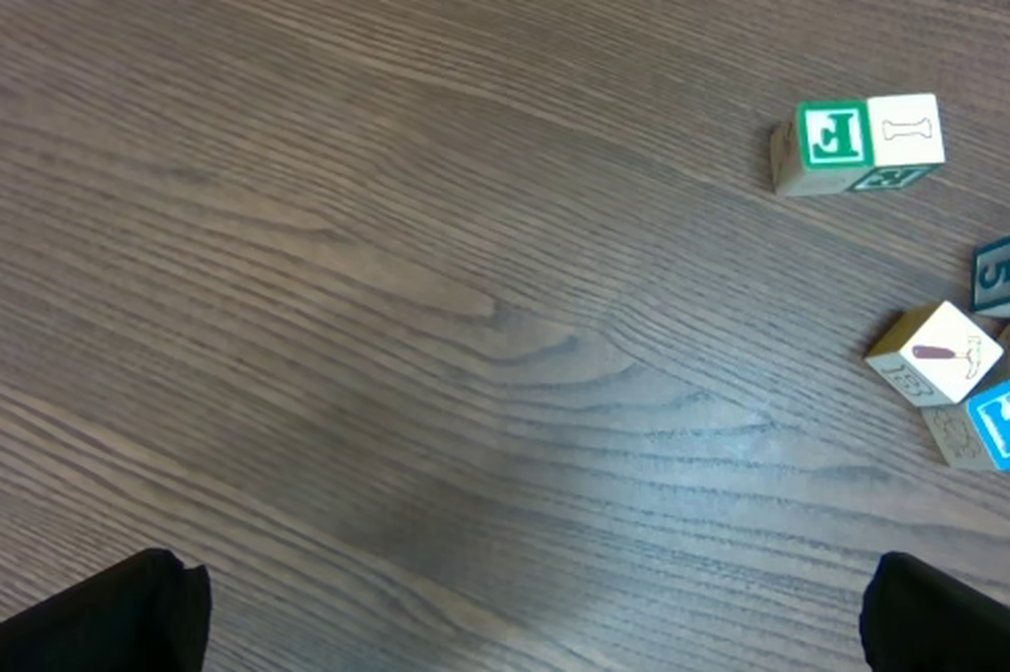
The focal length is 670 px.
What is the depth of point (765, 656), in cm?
27.9
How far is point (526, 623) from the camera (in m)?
0.282
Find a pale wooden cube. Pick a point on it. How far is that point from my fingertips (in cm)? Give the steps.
Where the fingertips would meet: pixel (502, 592), depth ≈ 9.5 cm
Pale wooden cube: pixel (934, 353), depth ≈ 26.5 cm
Forward = object depth - fingertip depth = 26.5 - 9.5 = 17.0 cm
Right of the fingertips ≈ 17.1 cm
Down from the fingertips ≈ -3.5 cm
Total distance = √(forward² + right² + down²) = √(17.0² + 17.1² + (-3.5)²) = 24.4 cm
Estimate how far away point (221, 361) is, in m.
0.298
